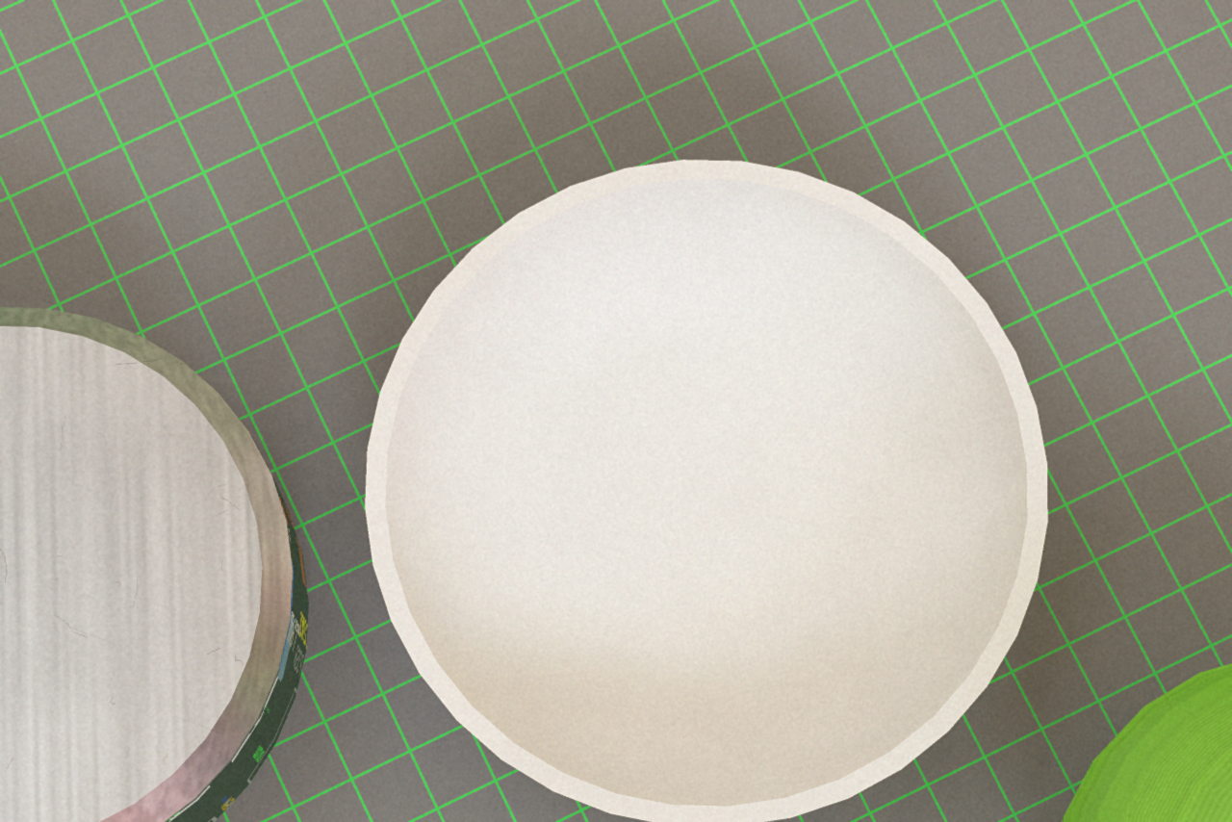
### The bowl located at (706,493) is how far from the camera?
1. 7.5 centimeters
2. 53.7 centimeters
3. 27.8 centimeters
4. 14.4 centimeters
2

### What is the distance between the camera and pixel (49,141)?
1. 55.5 centimeters
2. 155.0 centimeters
3. 92.7 centimeters
1

### What is the direct line distance between pixel (1123,741) and the bowl located at (706,493)?
1. 5.3 centimeters
2. 8.2 centimeters
3. 12.8 centimeters
4. 20.0 centimeters
2

